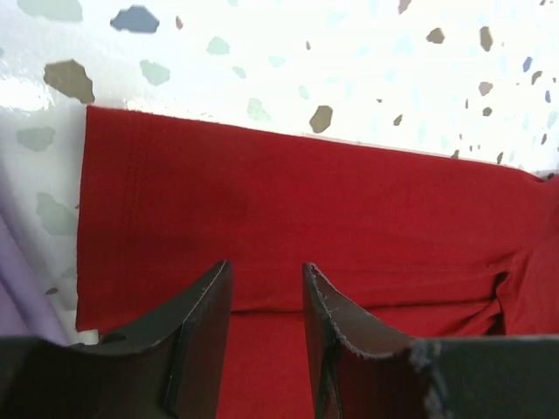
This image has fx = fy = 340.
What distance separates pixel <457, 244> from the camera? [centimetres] 29.9
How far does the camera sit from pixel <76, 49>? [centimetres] 14.0
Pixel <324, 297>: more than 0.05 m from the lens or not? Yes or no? Yes
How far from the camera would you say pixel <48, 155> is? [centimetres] 14.3
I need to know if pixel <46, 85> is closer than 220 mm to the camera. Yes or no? Yes
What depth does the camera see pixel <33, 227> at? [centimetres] 14.5
